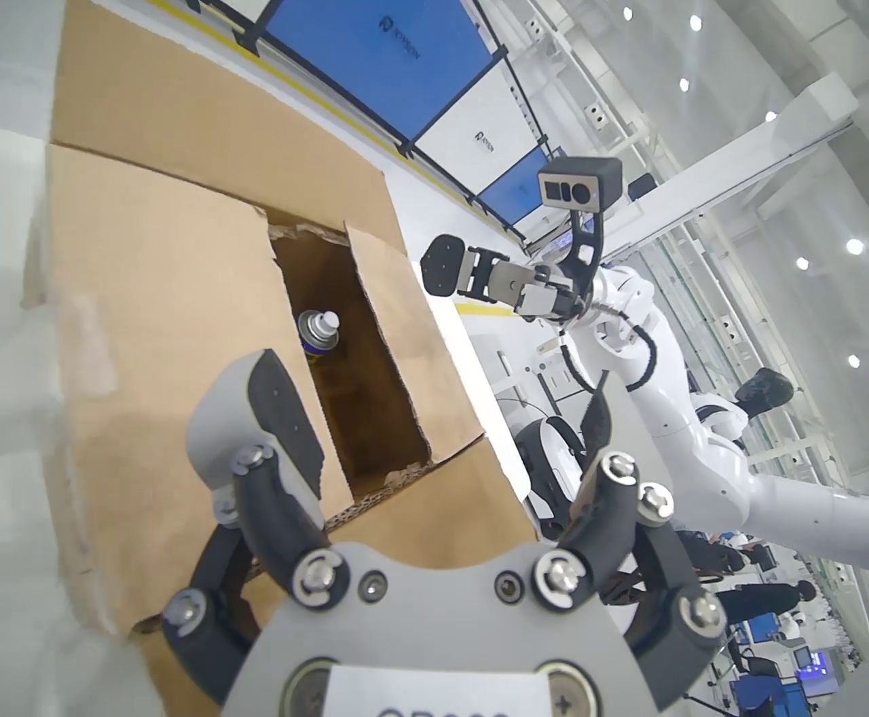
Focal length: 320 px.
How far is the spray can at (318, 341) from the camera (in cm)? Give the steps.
True span ≈ 4.4 cm
Edge pixels: (318, 311), (318, 358)
Apparent span = 358 - 311 = 47 px
Distance from the camera = focal length · true span / apparent span = 320 · 4.4 / 47 = 30.0 cm
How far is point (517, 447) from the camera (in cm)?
194.7
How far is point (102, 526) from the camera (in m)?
0.109
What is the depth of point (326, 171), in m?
0.324
